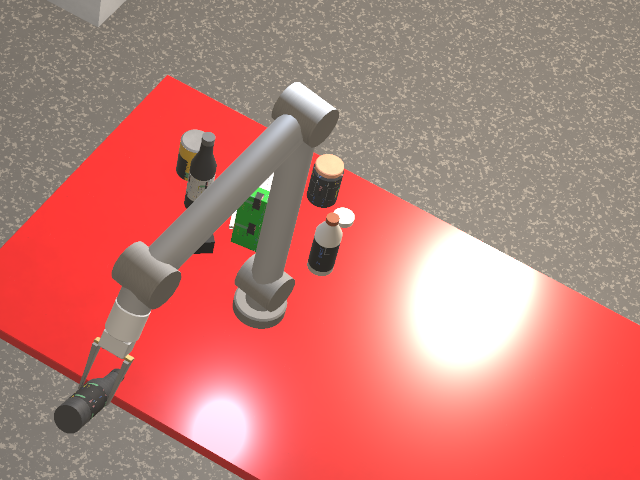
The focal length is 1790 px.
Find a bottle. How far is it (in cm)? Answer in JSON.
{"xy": [325, 246], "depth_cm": 402.4}
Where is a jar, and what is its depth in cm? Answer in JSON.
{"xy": [325, 181], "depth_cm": 416.2}
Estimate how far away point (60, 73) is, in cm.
534.6
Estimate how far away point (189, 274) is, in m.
4.04
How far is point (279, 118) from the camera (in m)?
3.51
